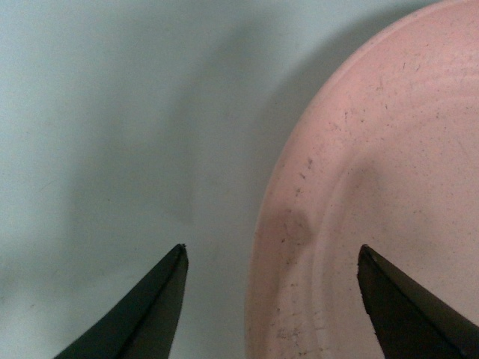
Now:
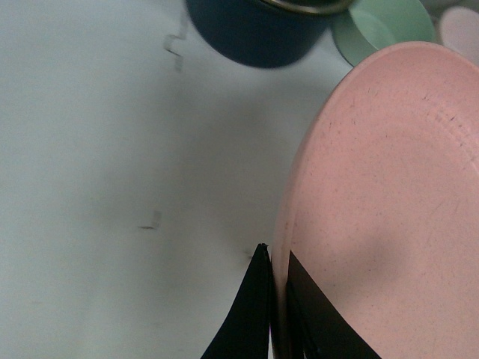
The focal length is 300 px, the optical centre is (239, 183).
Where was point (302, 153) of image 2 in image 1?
moved
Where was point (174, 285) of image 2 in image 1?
out of view
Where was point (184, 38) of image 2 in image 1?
out of view
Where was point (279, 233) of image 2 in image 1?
moved
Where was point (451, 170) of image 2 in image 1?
out of view
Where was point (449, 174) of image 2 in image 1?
out of view
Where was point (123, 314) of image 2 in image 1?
out of view
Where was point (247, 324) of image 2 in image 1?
on the gripper
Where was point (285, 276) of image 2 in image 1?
on the gripper
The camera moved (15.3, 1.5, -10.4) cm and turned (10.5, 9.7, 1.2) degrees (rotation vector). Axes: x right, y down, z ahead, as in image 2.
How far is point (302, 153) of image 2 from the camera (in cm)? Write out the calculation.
Match in image 1: it moved, so can't triangulate
Depth by eye ≈ 9.3 cm
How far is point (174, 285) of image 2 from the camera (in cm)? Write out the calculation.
Match in image 1: out of view, so can't triangulate
Depth by eye ≈ 23.5 cm
